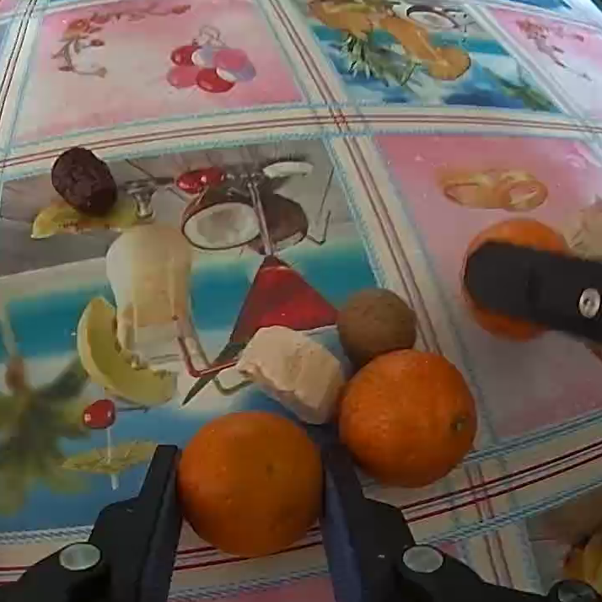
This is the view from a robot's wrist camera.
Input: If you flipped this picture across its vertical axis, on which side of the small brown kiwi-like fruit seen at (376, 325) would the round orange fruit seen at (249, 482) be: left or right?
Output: Right.
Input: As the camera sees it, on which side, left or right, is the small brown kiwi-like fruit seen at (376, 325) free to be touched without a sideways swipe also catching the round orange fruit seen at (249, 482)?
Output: Right.
